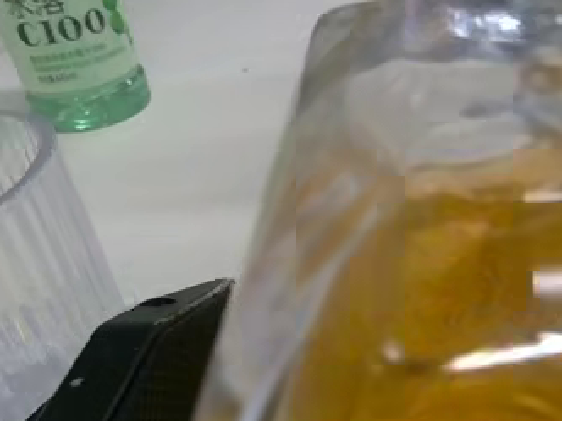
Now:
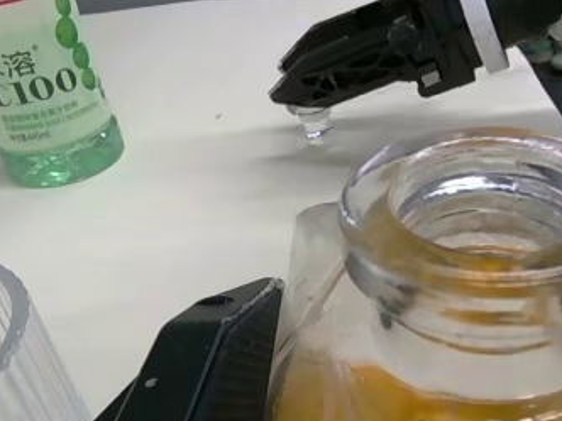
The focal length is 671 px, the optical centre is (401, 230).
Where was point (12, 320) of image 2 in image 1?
[38, 155]
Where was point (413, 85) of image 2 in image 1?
hidden
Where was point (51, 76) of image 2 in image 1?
[80, 17]
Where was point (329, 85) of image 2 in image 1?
hidden
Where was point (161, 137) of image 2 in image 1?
[188, 87]
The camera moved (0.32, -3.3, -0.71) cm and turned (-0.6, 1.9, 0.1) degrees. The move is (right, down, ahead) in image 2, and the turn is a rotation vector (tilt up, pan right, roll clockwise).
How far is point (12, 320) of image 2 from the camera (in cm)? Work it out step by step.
Same point in image 1: (38, 155)
Lens distortion: small
With the camera's turn undone = (38, 155) rotated by (0.6, -1.9, -0.1) degrees = (8, 147)
Shift in y = 147 - 320 = -173 px
Pixels from centre = 147 - 230 = -83 px
Depth = (focal length · move down - pixels from centre · move ahead) / shift = (671 · (-3.3) - (-83) · (-0.71)) / (-173) = (-2214.3 - 58.93) / (-173) = -2273.23 / (-173) = 13.1 cm
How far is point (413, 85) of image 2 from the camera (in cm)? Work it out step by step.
Same point in image 1: hidden, so can't triangulate
Depth by eye ≈ 42.3 cm
